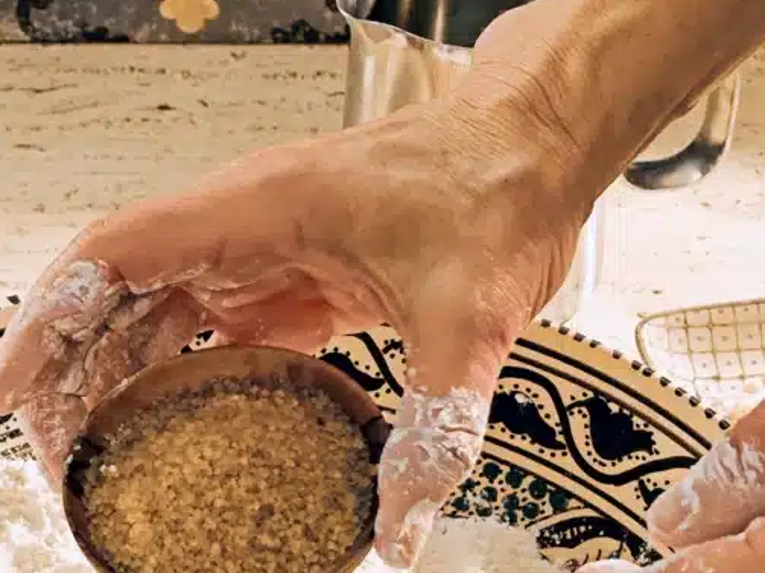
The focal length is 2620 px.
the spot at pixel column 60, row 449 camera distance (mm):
745
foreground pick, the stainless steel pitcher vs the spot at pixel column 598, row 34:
spot at pixel column 598, row 34
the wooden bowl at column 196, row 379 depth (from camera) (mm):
740
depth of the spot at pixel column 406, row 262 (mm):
704
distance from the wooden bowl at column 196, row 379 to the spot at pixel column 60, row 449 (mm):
44
